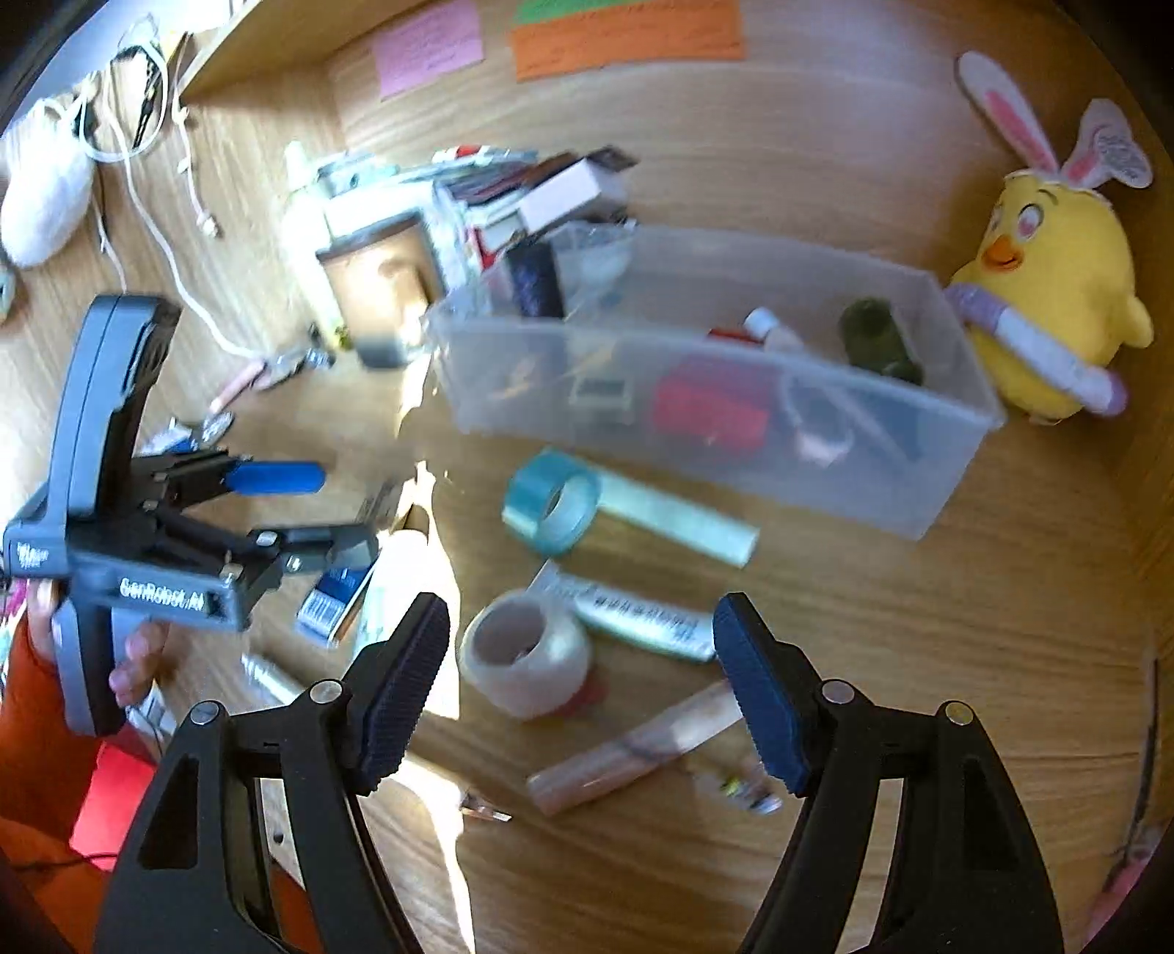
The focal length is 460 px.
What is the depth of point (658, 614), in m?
0.150
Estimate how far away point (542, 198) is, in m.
0.318
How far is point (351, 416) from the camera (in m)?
0.304
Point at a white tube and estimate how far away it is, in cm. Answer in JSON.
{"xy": [650, 624], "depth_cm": 14.8}
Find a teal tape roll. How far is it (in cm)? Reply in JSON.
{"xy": [552, 498], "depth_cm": 17.2}
